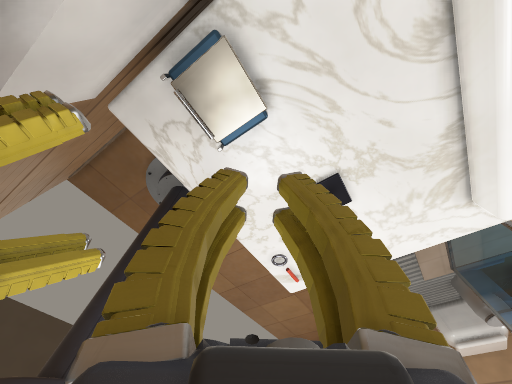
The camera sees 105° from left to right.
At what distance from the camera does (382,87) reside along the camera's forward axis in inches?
15.29

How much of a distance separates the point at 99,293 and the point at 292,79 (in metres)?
0.873

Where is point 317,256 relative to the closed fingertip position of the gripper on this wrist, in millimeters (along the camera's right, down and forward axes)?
(32, 31, -32)

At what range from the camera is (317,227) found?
96mm

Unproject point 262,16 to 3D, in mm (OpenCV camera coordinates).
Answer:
(11, -297, 335)

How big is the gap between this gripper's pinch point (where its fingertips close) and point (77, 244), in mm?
203

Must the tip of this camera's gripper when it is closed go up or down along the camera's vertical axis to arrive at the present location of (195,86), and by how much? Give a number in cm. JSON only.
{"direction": "up", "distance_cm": 19.0}

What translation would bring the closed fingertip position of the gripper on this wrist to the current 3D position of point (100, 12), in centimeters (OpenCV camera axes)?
(-17.7, -20.6, 7.4)

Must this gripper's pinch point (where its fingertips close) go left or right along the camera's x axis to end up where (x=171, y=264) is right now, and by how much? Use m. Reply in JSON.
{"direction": "left", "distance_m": 0.033}

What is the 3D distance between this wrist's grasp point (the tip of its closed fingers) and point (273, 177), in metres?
0.359

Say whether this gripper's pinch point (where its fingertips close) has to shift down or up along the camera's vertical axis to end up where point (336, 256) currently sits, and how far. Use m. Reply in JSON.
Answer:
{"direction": "down", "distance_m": 0.020}

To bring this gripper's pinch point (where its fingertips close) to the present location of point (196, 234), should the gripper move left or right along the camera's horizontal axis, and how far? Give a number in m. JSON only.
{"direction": "left", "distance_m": 0.029}

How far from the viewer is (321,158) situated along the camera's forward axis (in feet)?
1.545

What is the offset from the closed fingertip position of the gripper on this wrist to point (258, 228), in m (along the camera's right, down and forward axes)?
(0.004, 0.104, 0.449)

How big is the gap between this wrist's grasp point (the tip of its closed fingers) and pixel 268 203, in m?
0.400

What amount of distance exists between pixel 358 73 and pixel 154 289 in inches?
18.31

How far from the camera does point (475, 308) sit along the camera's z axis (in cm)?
171.0

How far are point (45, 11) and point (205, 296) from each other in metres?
0.292

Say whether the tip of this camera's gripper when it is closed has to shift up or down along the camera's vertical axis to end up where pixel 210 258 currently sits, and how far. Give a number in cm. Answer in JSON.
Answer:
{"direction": "down", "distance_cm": 3.1}

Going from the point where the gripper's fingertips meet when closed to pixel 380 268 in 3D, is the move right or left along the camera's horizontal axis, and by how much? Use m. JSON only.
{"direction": "right", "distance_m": 0.042}
